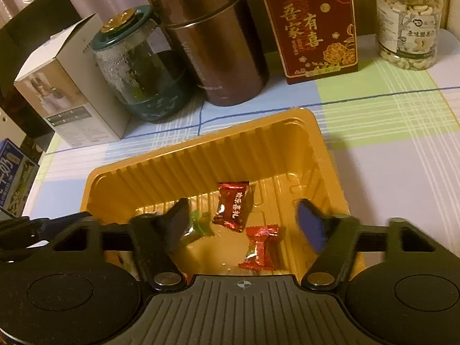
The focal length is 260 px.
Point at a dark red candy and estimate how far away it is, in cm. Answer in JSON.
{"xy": [232, 210], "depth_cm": 26.2}
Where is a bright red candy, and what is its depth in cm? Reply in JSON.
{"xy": [260, 247], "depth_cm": 22.7}
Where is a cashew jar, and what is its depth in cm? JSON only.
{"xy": [408, 15], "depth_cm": 25.7}
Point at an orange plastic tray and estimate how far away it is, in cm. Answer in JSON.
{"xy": [209, 144], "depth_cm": 25.9}
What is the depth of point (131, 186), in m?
0.29
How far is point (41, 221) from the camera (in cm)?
16.5
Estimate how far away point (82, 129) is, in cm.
38.6
